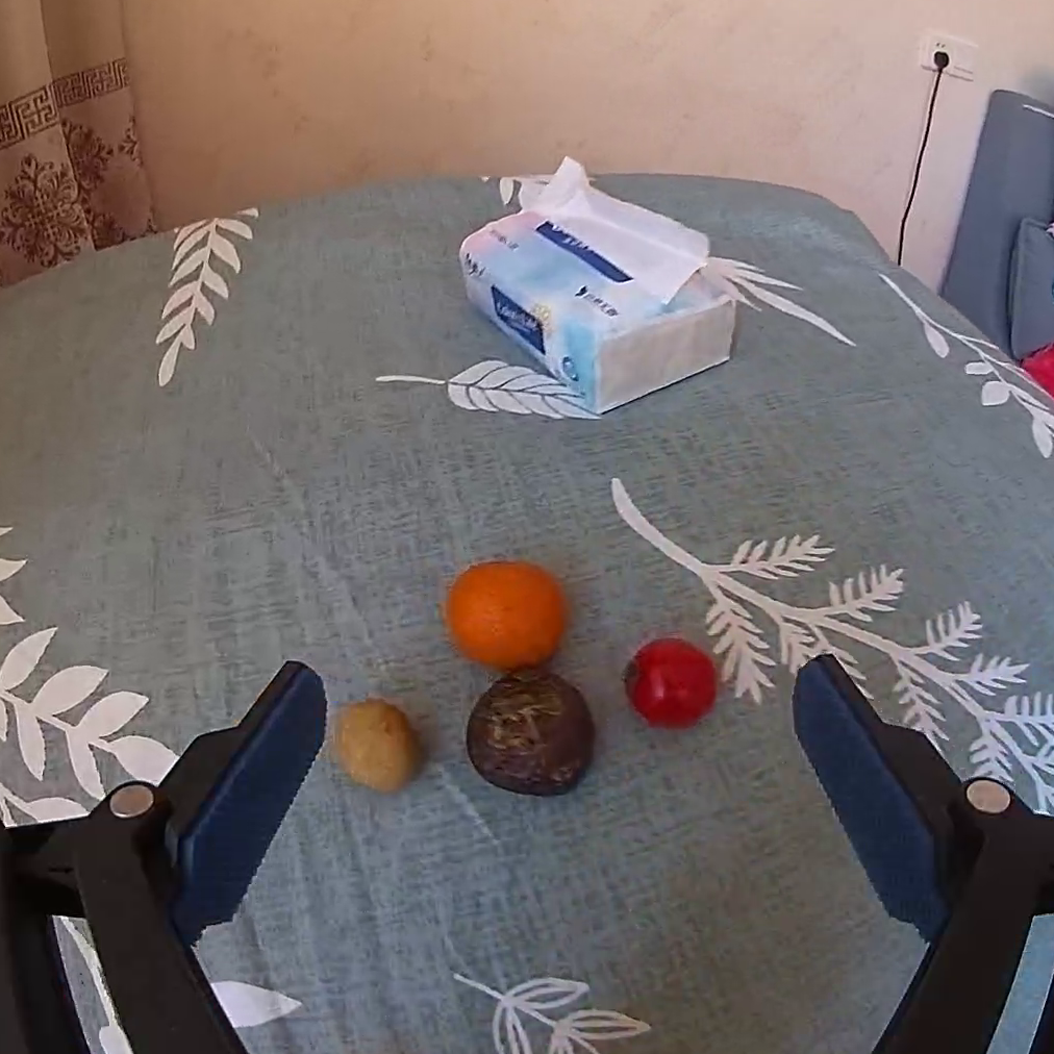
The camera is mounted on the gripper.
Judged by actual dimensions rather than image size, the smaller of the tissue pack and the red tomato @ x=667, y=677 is the red tomato.
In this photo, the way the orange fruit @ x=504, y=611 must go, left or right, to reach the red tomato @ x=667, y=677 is right.
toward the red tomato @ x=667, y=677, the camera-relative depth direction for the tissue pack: closer
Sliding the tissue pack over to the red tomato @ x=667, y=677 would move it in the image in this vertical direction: down.
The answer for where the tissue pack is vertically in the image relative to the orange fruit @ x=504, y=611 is up.
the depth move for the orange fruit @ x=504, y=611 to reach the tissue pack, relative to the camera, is farther
